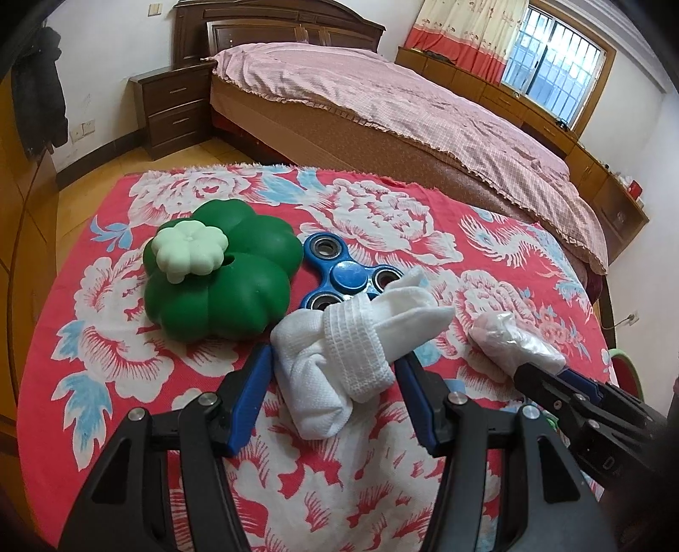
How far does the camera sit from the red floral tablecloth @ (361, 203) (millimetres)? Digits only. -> 215
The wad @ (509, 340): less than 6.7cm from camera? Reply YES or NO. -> NO
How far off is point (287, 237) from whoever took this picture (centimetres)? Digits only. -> 14.3
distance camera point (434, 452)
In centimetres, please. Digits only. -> 6.3
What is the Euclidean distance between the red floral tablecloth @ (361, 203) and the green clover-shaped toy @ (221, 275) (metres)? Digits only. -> 0.141
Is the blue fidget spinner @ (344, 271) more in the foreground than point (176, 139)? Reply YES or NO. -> YES
